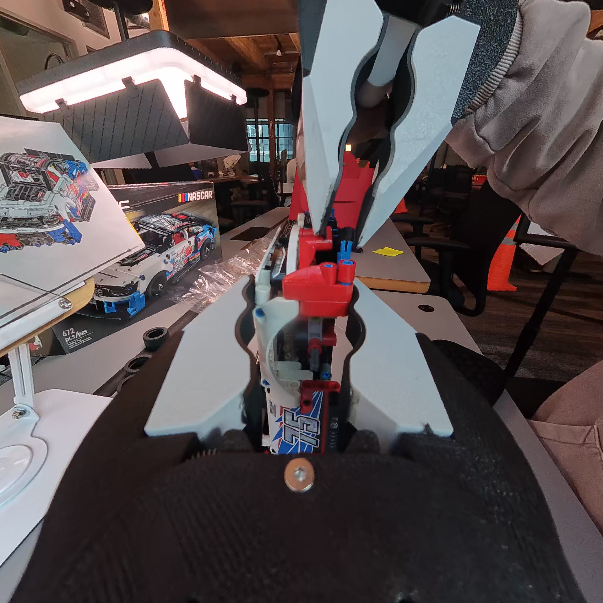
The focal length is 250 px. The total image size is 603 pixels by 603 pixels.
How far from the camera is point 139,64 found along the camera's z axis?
303mm

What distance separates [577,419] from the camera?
298 mm

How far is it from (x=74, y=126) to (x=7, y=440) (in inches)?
16.74

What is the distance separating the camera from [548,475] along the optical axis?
11.11 inches

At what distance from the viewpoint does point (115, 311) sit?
19.43 inches

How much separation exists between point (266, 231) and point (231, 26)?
142.61 inches

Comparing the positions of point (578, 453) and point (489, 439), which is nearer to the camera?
point (489, 439)

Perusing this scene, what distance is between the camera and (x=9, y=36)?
9.621ft

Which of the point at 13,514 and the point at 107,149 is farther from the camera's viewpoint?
the point at 107,149

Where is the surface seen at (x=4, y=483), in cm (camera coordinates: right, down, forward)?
(-30.2, 18.5, 25.7)

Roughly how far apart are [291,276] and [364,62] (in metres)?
0.095

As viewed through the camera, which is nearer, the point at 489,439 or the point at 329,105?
the point at 489,439

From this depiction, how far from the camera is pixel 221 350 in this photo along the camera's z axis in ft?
0.276

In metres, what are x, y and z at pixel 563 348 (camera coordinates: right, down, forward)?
(1.685, 0.304, 1.629)

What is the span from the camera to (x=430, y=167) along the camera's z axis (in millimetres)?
4423

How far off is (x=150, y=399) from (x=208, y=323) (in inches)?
1.32

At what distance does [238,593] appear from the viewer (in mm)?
37

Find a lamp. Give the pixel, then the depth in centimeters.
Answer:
[130, 81], 31.8 centimeters
